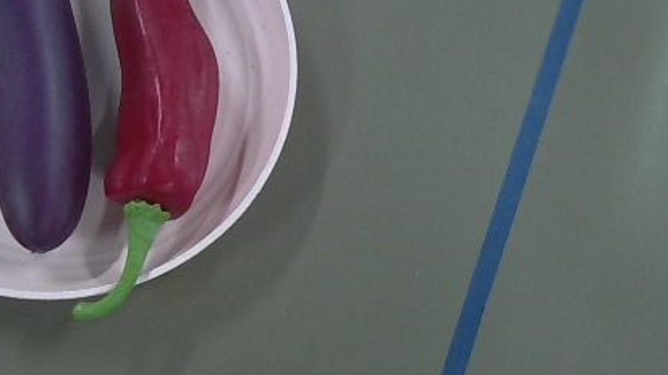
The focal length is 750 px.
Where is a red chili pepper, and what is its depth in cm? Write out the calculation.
Location: (167, 57)
Edge pixels: (118, 112), (214, 122)
Span in pixels = √((214 − 118)² + (122 − 112)²) = 97 px
Actual span ≈ 3.9 cm
Depth = focal length × actual span ÷ span in pixels = 750 × 3.9 ÷ 97 = 30.2 cm
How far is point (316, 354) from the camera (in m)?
0.329
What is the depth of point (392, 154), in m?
0.345
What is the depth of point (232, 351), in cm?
32.6
